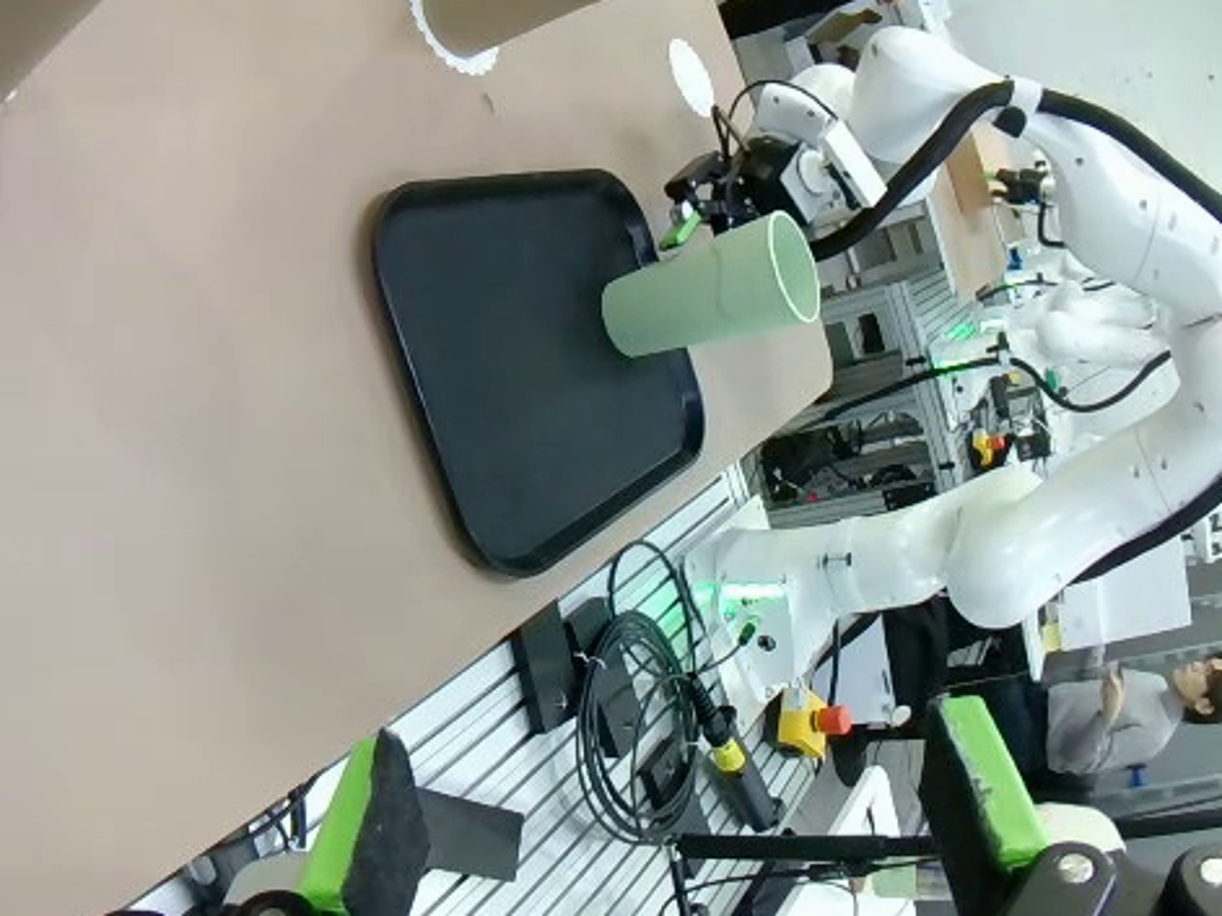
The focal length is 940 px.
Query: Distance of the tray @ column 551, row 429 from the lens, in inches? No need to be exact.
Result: Its depth is about 26 inches.
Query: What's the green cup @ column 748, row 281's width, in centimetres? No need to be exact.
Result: About 8 centimetres.
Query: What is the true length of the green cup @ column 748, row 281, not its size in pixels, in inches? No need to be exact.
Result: Around 7 inches, longest side.
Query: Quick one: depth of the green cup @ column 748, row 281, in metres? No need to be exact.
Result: It's roughly 0.68 metres from the lens.
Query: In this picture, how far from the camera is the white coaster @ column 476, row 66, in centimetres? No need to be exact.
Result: I'd estimate 67 centimetres.
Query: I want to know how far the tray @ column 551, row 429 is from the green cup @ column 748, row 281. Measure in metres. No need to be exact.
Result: Best guess: 0.18 metres.
